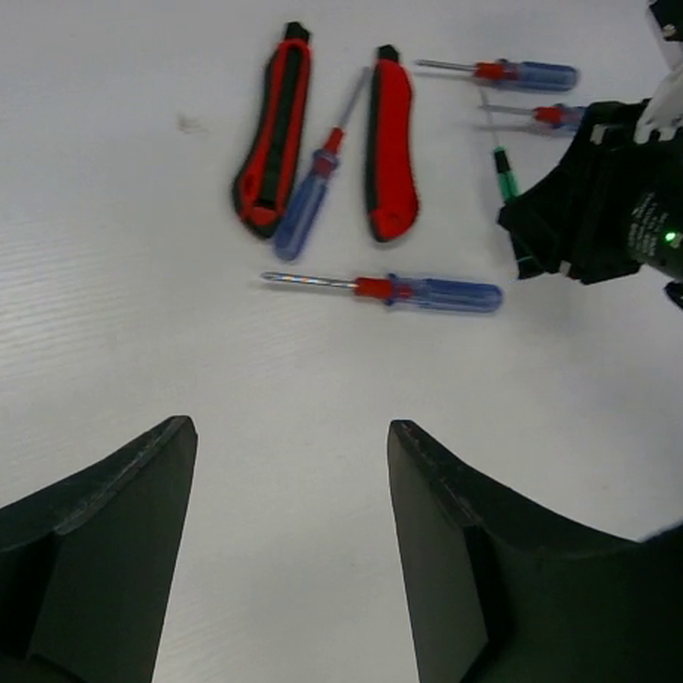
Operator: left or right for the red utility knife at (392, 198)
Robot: Right.
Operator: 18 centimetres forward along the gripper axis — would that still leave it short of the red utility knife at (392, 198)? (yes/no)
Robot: Yes.
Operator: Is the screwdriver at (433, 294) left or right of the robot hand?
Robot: Right.
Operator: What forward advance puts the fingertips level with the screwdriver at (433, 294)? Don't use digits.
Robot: Twenty-two centimetres.
